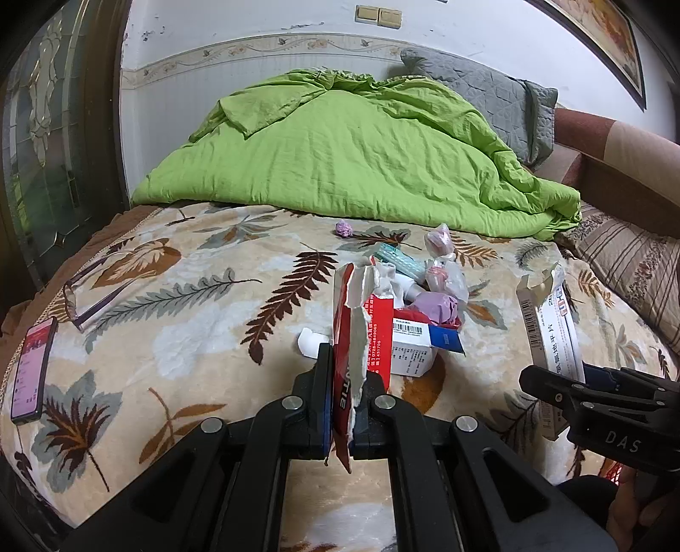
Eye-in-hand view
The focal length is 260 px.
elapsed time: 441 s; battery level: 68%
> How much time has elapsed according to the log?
The elapsed time is 441 s.
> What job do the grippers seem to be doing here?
Picking up litter and empty packaging
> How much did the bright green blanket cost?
The photo can't tell us what the green blanket cost.
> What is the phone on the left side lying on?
The phone is lying on the leaf-patterned cover.
> Give the 3D distance separating pixel <457, 393> and the spot at <361, 323>.
About 17.1 centimeters
> Estimate the distance between the camera and the white-and-blue box at <419, 344>.
About 21.1 centimeters
> Tell me the distance from the camera to the spot at <361, 323>.
About 8.8 centimeters
